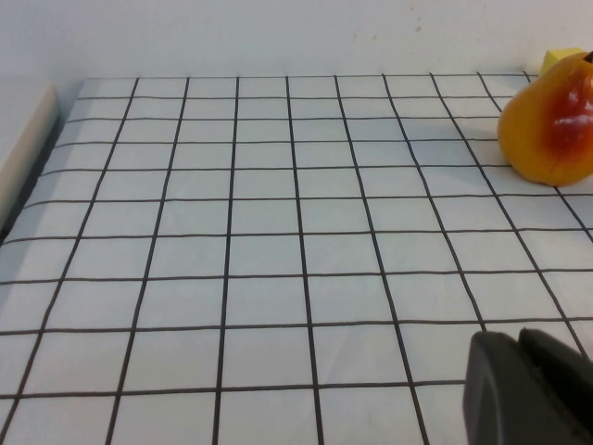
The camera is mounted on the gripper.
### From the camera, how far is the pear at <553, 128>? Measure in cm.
41.1 centimetres.

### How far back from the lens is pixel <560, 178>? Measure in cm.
43.3 centimetres.

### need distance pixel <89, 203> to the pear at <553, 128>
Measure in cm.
34.9 centimetres.

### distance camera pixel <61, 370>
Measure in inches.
12.3 inches.

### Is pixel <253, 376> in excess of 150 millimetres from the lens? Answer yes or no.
Yes.

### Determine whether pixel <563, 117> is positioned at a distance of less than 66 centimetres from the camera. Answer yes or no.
Yes.

